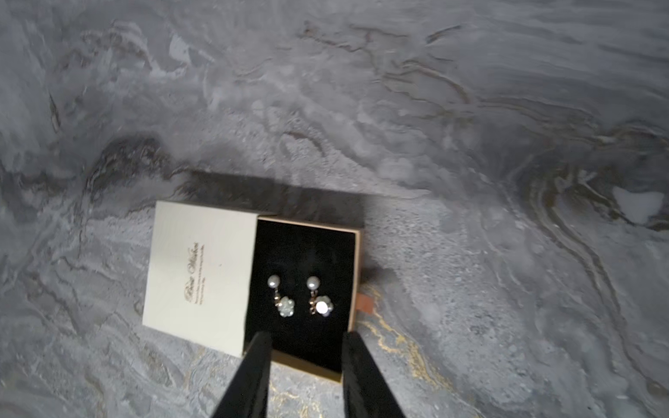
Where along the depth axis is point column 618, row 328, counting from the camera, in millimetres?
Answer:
Roughly 179mm.
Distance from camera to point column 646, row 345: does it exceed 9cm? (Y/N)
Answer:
Y.
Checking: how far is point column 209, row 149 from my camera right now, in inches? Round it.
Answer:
Roughly 10in.
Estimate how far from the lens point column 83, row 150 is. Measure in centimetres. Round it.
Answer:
Roughly 29cm.
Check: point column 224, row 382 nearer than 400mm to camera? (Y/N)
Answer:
Y.
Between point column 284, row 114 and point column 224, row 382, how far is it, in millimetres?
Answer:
Roughly 210mm.
